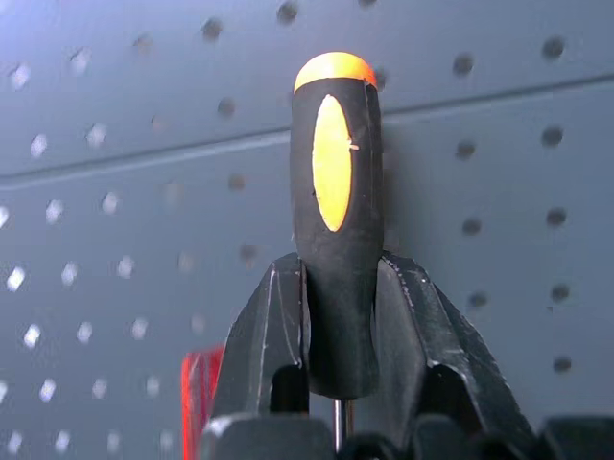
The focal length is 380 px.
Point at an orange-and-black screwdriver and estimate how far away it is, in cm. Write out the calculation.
Position in the image: (336, 139)
Endpoints: (332, 53), (343, 430)
Size in the image = √((343 − 332)² + (430 − 53)²) = 377 px
Physical size ≈ 9.2 cm
Depth = focal length × physical size / size in the image = 380 × 9.2 / 377 = 9.3 cm
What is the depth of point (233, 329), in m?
0.074
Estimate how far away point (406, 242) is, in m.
0.135
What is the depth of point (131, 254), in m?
0.147
